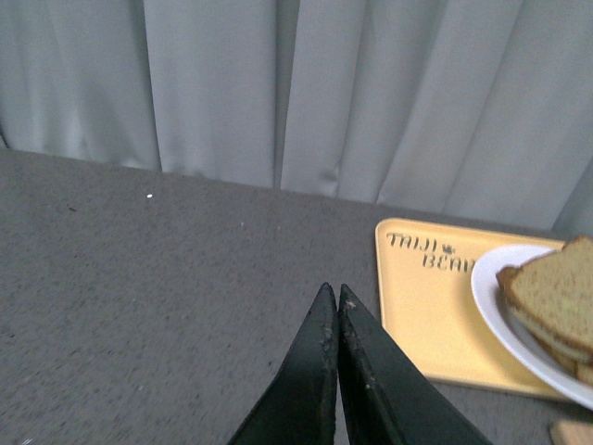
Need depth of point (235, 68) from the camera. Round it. I'd say 45 centimeters.
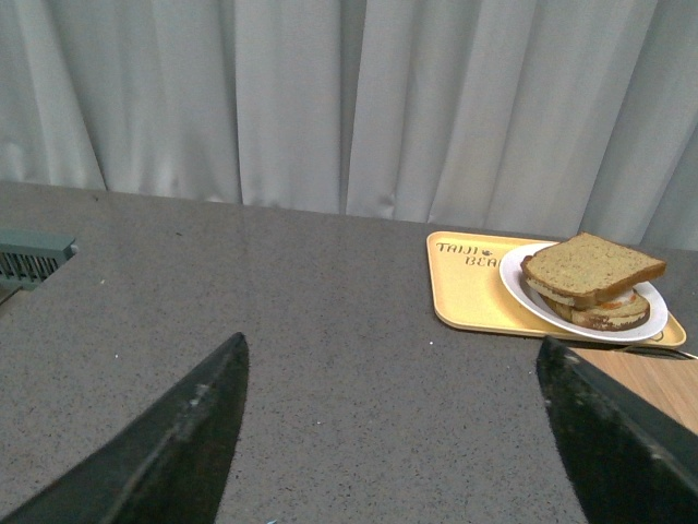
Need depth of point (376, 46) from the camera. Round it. I'd say 60 centimeters.
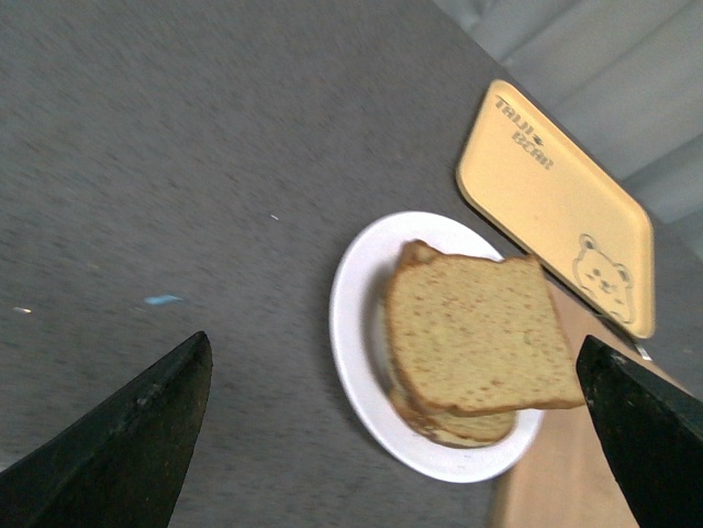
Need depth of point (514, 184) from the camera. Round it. I'd say 50 centimeters.
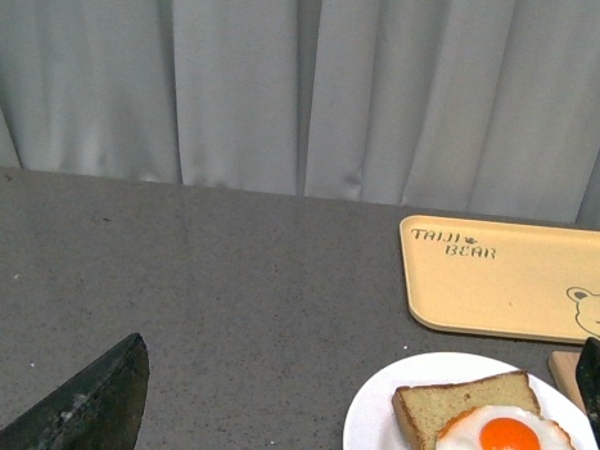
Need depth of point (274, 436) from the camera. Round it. I'd say 40 centimeters.
